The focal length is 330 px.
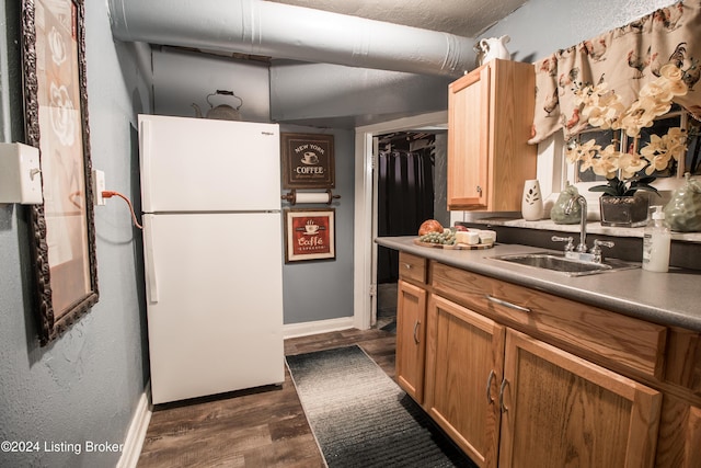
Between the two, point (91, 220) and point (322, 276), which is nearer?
point (91, 220)

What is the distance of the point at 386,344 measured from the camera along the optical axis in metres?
2.82

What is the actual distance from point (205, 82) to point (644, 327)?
9.53 ft

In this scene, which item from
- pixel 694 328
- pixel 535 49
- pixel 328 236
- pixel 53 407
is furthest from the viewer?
pixel 328 236

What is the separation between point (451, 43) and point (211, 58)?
1.80 meters

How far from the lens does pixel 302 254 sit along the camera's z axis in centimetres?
297

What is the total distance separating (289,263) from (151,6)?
1977 mm

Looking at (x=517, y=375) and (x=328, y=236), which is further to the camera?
(x=328, y=236)

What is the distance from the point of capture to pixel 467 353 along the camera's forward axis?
1.38 m

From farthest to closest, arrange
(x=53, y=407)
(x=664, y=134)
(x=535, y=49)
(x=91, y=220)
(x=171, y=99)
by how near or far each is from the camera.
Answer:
1. (x=171, y=99)
2. (x=535, y=49)
3. (x=664, y=134)
4. (x=91, y=220)
5. (x=53, y=407)

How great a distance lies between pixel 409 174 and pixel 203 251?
3746 mm

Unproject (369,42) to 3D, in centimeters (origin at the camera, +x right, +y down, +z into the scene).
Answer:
(11, -106, 181)

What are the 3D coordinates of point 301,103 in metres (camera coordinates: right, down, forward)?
(-0.40, -1.06, 2.66)

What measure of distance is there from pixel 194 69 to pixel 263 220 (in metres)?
1.43

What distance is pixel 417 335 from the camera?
5.65 ft

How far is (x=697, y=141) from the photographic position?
1.24 meters

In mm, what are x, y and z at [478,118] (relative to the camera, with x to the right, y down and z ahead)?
(706, -637, 1815)

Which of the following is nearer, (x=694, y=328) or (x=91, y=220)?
(x=694, y=328)

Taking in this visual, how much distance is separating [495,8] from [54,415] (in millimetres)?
2781

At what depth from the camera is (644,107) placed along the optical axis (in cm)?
121

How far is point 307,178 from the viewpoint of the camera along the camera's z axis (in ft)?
9.50

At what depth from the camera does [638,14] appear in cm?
142

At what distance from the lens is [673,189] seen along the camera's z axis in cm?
131
